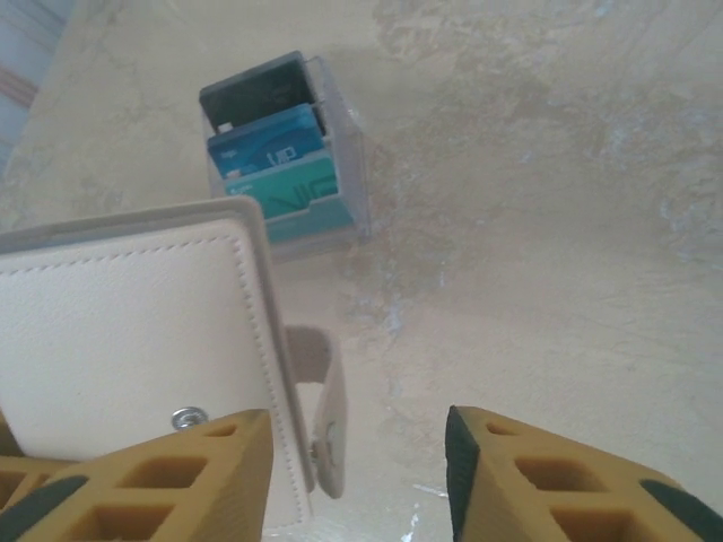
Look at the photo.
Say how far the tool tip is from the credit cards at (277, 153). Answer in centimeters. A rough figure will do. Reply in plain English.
26 cm, roughly.
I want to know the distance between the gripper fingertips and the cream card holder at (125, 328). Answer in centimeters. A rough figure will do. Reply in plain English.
My estimate: 6 cm.
